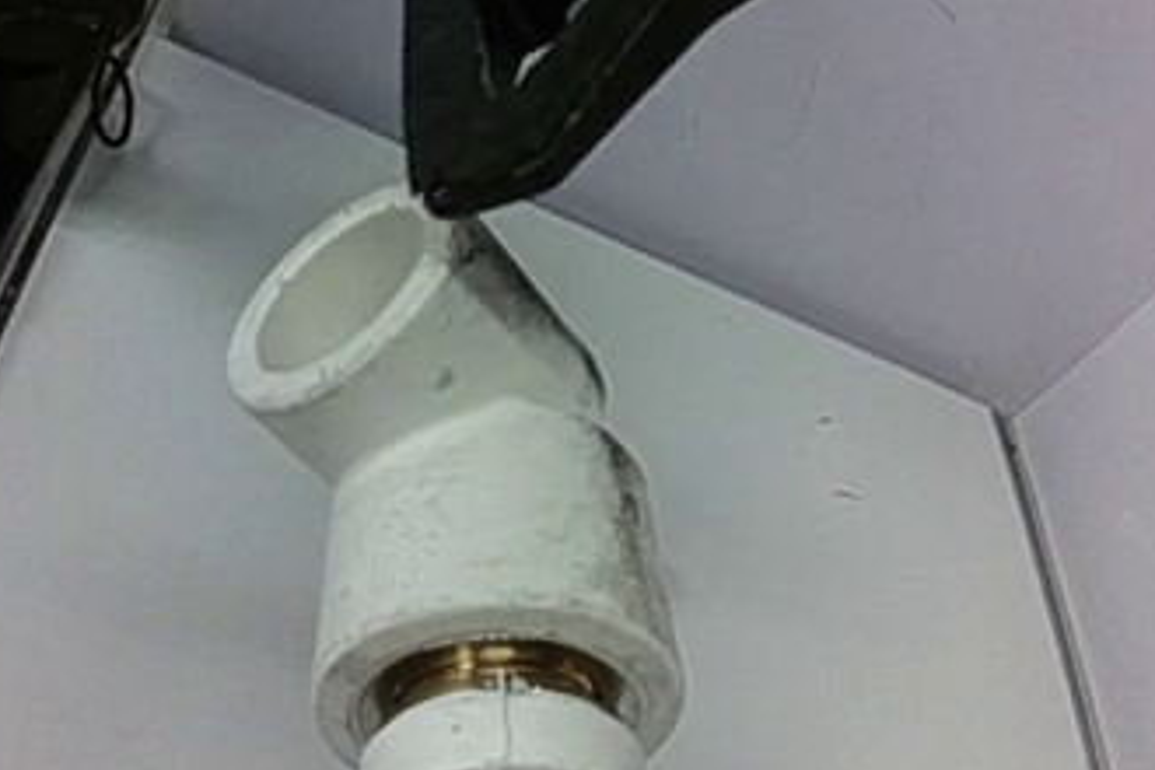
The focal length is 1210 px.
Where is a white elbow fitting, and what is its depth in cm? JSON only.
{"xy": [491, 561], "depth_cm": 10.9}
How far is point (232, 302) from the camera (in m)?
0.61
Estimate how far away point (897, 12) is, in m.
0.75
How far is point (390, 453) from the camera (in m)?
0.12
